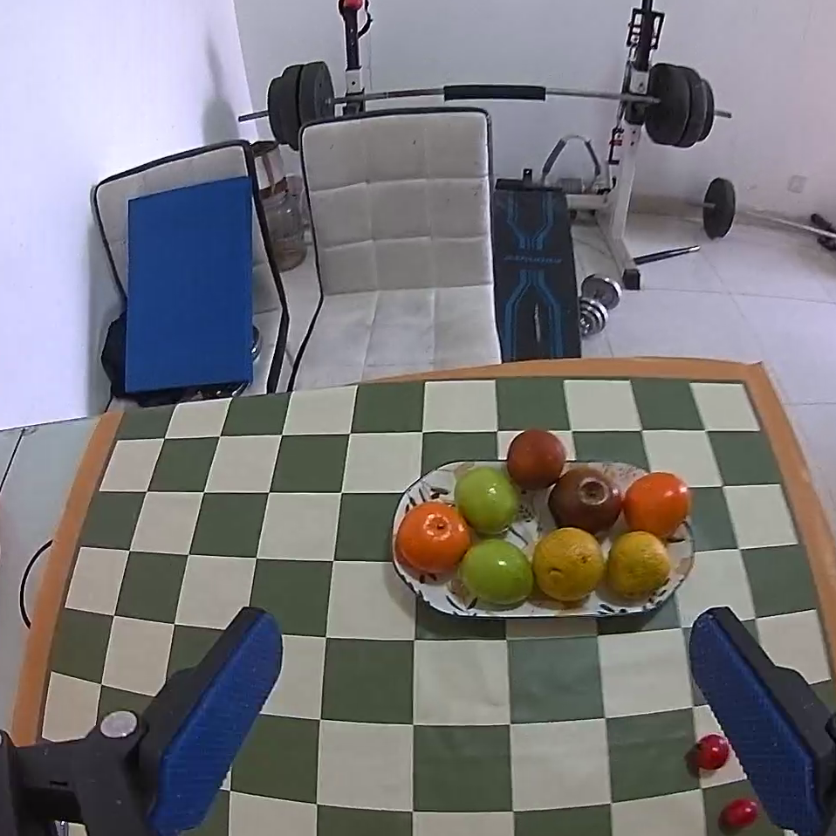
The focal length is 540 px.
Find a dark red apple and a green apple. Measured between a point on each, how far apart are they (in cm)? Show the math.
Dark red apple: pixel (583, 498), depth: about 44.4 cm
Green apple: pixel (486, 498), depth: about 45.1 cm
Difference across the image: about 8.1 cm
Depth difference = 45.1 - 44.4 = 0.7 cm
Distance = sqrt(difference across the image^2 + depth difference^2) = sqrt(8.1^2 + 0.7^2) = 8.1 cm
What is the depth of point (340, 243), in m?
1.061
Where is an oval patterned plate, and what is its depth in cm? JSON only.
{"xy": [534, 522], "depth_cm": 49.1}
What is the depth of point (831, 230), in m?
2.108
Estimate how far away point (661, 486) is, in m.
0.446
